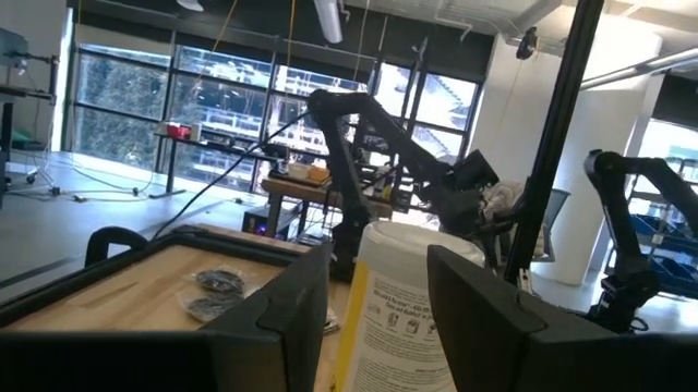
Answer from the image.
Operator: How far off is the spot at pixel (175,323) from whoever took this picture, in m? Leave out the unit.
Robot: 0.47
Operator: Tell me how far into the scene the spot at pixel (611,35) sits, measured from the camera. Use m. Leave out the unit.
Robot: 3.61
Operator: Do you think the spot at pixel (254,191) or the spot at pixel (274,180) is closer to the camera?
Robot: spot at pixel (274,180)
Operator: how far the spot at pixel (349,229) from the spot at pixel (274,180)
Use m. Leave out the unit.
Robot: 1.42
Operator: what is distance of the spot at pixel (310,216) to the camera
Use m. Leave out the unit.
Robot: 3.30
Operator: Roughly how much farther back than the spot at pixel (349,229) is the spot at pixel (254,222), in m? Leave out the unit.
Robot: 1.85
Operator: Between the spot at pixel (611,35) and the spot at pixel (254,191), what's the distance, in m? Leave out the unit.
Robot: 4.39
